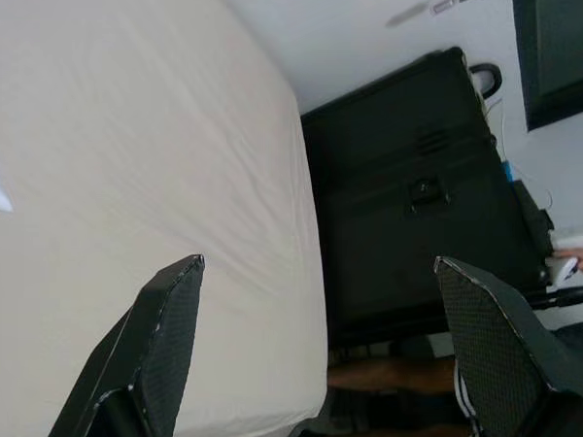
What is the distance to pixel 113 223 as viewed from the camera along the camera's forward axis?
0.41 meters

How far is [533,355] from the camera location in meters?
0.07

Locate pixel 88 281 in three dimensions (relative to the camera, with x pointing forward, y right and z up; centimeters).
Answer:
(36.8, -19.0, -5.9)

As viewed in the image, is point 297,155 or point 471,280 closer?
point 471,280

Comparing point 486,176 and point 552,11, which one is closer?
point 486,176

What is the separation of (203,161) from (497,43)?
855 millimetres

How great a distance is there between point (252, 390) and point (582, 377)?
53.9 cm

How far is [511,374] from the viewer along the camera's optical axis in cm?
7.6

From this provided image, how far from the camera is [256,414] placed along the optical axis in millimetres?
555

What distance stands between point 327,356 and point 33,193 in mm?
574

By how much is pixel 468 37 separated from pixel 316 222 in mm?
617

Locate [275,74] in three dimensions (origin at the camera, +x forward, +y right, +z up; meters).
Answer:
(0.896, -0.037, 0.330)

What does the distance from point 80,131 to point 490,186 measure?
0.77 metres

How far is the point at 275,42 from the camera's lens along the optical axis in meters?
0.94

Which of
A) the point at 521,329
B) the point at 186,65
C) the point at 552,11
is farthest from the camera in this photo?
the point at 552,11

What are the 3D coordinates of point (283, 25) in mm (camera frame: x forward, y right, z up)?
(900, -19, 444)

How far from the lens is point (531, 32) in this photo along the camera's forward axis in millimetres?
1051

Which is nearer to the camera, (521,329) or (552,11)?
(521,329)

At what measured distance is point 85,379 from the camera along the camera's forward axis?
66 millimetres

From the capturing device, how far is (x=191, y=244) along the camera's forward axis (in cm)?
51.5

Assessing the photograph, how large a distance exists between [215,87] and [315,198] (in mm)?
414

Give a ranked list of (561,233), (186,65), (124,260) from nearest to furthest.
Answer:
(124,260) < (186,65) < (561,233)

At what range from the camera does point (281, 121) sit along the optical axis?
85.1 centimetres
